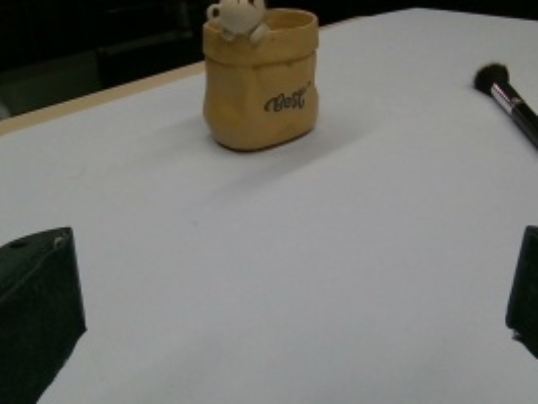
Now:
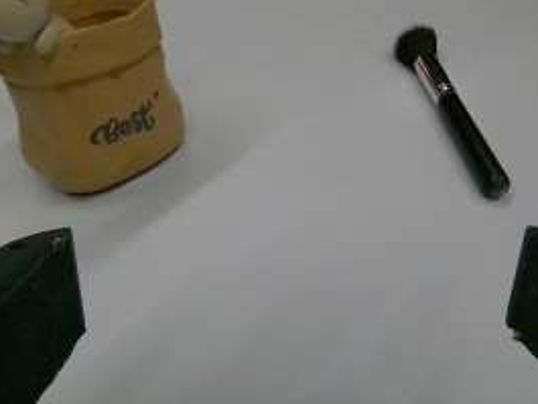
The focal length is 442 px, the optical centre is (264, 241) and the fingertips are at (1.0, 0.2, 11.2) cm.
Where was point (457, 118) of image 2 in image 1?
[527, 116]
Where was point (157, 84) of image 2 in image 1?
[310, 77]
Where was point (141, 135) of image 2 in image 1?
[294, 110]
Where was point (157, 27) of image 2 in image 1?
[317, 39]
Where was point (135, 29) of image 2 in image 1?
[306, 35]
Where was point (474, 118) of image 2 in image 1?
out of view
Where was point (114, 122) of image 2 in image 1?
[282, 97]
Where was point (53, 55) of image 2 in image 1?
[258, 44]
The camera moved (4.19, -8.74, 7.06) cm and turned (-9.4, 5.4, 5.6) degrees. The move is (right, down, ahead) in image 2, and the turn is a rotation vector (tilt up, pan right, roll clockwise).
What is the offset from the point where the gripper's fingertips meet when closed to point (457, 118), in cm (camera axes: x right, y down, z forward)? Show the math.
Match in image 1: (527, 116)
Lens distortion: small
With the camera's turn undone = (527, 116) rotated by (9.4, -5.4, -5.6) degrees = (472, 18)
Disparity in y = 18 - 118 = -100 px
Pixels from centre = 18 - 241 = -223 px
Depth = (focal length * move down - pixels from centre * move ahead) / disparity = (442 * (-8.74) - (-223) * 7.06) / (-100) = (-3863.08 - (-1574.38)) / (-100) = -2288.7 / (-100) = 22.9 cm
Right of the camera = (x - centre x) * depth / focal length = (457 - 264) * 22.9 / 442 = 10.0 cm
Down from the camera = (y - centre y) * depth / focal length = (118 - 241) * 22.9 / 442 = -6.4 cm
From the fingertips = (right, down, depth) - fingertips = (10.0, -6.4, 22.9) - (1.0, 0.2, 11.2) = (9.0, -6.6, 11.7) cm
If I closed now, would that point be between the fingertips? no
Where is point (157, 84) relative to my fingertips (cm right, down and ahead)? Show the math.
Match in image 1: (310, 77)
Lens distortion: small
With the camera's turn undone = (310, 77) rotated by (9.4, -5.4, -5.6) degrees = (249, -13)
Disparity in y = -13 - 84 = -97 px
Pixels from centre = -13 - 241 = -254 px
Depth = (focal length * move down - pixels from centre * move ahead) / disparity = (442 * (-8.74) - (-254) * 7.06) / (-97) = (-3863.08 - (-1793.24)) / (-97) = -2069.84 / (-97) = 21.3 cm
Right of the camera = (x - centre x) * depth / focal length = (157 - 264) * 21.3 / 442 = -5.2 cm
Down from the camera = (y - centre y) * depth / focal length = (84 - 241) * 21.3 / 442 = -7.6 cm
From the fingertips = (right, down, depth) - fingertips = (-5.2, -7.6, 21.3) - (1.0, 0.2, 11.2) = (-6.2, -7.8, 10.1) cm
If I closed now, would that point be between the fingertips? no
